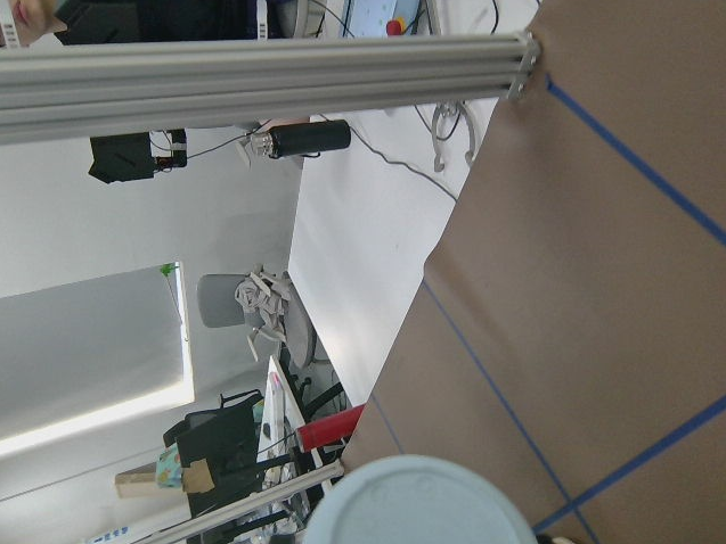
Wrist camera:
[request] What distance is the spot at pixel 127,178 from the camera at? Reply in plain English.
[reply] The estimated depth of the spot at pixel 127,178 from the camera is 119.9 cm.
[request] distance camera the spot at pixel 486,93
Reply in plain English.
[reply] From where the picture was taken, the spot at pixel 486,93 is about 57.6 cm away.
[request] Find how much deeper the spot at pixel 327,285 is than the spot at pixel 440,301 in this image. Reply in plain English.
[reply] The spot at pixel 327,285 sits deeper in the scene than the spot at pixel 440,301, by 63.3 cm.
[request] Say which is nearer to the lens: the spot at pixel 135,98 or the spot at pixel 507,238. Reply in plain English.
[reply] Checking the spot at pixel 135,98 against the spot at pixel 507,238, the one with less depth is the spot at pixel 135,98.
[request] If I drew a straight line from the spot at pixel 440,301 to the spot at pixel 486,93, how long would it be? Reply in plain English.
[reply] The segment joining the spot at pixel 440,301 and the spot at pixel 486,93 has a length of 34.5 cm.
[request] Estimate the camera's range to the spot at pixel 439,165. Reply in plain English.
[reply] The scene depth at the spot at pixel 439,165 is 93.0 cm.
